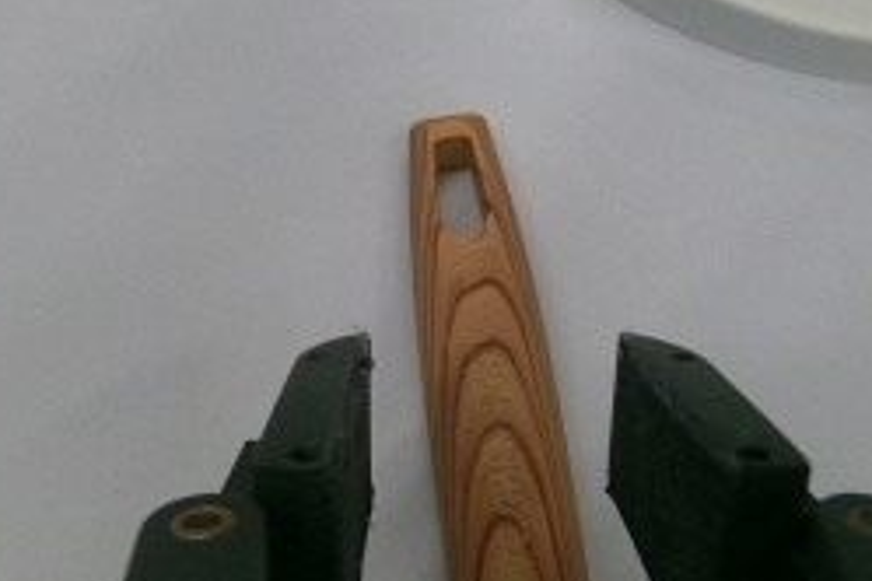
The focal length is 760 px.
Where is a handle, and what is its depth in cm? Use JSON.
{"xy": [502, 460], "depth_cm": 12.2}
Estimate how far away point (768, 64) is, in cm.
15.6
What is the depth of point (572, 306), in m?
0.146
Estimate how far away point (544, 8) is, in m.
0.162
